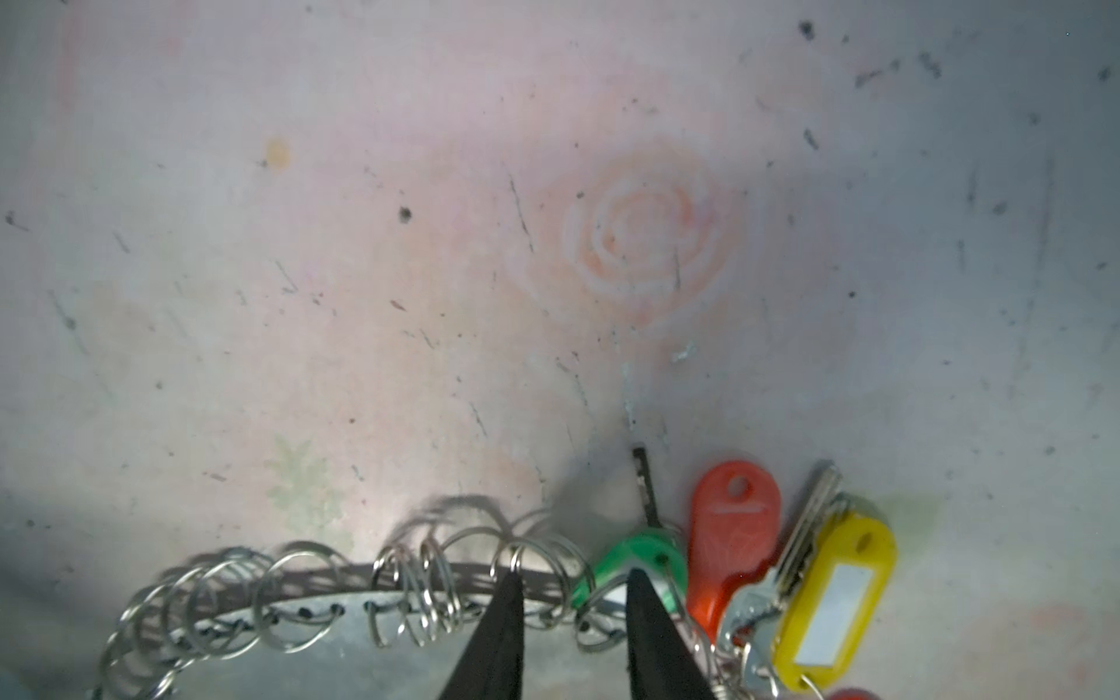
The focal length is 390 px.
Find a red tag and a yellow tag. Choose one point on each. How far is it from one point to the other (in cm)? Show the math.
Red tag: pixel (733, 526), depth ≈ 10.2 cm
Yellow tag: pixel (835, 593), depth ≈ 9.9 cm
Offset across the image ≈ 2.9 cm
Depth offset = 10.2 − 9.9 = 0.3 cm
Distance = √(offset across the image² + depth offset²) = √(2.9² + 0.3²) = 2.9 cm
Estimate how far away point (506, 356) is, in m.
0.099
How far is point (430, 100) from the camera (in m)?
0.089
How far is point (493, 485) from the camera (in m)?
0.105
